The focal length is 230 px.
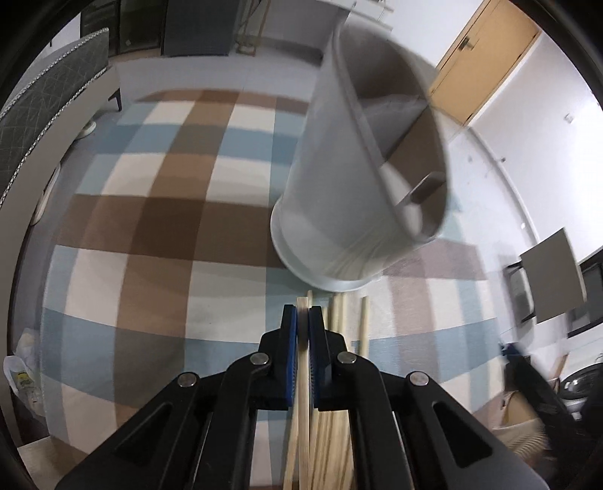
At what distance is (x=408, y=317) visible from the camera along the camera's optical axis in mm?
239

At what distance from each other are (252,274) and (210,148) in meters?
0.177

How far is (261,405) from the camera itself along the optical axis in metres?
0.063

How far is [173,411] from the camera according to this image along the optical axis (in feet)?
0.159

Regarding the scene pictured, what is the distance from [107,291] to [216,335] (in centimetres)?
11.4

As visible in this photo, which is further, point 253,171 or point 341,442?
point 253,171

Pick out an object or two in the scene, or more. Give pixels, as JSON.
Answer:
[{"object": "grey divided utensil holder", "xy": [339, 189]}, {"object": "grey upholstered chair", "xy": [37, 105]}]

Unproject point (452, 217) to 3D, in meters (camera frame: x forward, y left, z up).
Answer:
(0.355, -0.277, 0.072)

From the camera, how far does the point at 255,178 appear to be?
0.840 feet

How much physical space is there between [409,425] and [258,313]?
16.1 centimetres

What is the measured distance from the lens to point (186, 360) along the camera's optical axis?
6.33 inches

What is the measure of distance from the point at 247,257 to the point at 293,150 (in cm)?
17.2

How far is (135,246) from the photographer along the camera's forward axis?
183 millimetres

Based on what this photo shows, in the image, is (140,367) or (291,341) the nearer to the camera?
(291,341)

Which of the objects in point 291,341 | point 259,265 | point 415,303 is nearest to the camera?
point 291,341

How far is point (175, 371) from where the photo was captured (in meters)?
0.154

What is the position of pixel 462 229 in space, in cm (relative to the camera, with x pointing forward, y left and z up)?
(35.3, -30.1, 5.2)

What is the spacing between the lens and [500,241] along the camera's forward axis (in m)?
1.087
